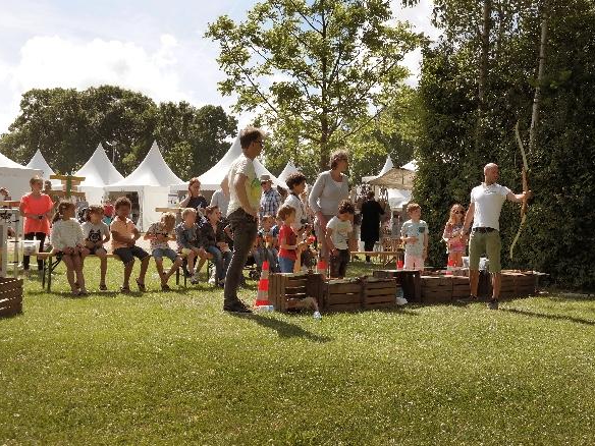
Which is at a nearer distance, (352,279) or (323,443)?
(323,443)

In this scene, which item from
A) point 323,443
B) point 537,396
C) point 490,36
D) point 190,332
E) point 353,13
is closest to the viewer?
point 323,443

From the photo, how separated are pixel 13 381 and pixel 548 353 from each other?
4.84 m

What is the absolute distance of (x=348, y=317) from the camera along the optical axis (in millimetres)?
8014

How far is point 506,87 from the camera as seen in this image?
44.7 ft

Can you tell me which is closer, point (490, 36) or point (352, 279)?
point (352, 279)

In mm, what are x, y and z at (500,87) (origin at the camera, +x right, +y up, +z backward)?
(4303, 2879, -13755)

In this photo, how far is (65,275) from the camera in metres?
12.3

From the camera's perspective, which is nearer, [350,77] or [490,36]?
[490,36]

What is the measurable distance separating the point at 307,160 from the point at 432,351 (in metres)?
20.0

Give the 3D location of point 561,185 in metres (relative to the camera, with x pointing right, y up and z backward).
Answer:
(4.99, 0.70, -12.26)

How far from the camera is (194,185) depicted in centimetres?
1233

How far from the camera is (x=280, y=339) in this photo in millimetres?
6411

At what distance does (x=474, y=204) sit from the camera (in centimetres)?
978

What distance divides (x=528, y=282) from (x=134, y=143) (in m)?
71.2

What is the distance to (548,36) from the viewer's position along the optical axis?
41.9 feet

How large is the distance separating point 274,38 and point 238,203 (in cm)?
1509

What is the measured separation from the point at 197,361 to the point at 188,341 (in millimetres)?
617

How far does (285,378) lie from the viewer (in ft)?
17.2

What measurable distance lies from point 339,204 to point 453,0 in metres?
7.00

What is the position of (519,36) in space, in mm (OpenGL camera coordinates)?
(4638, 3913, -13598)

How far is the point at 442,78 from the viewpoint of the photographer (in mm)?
14820

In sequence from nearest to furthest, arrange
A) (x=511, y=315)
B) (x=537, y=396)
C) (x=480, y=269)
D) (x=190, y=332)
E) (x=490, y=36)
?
(x=537, y=396) < (x=190, y=332) < (x=511, y=315) < (x=480, y=269) < (x=490, y=36)
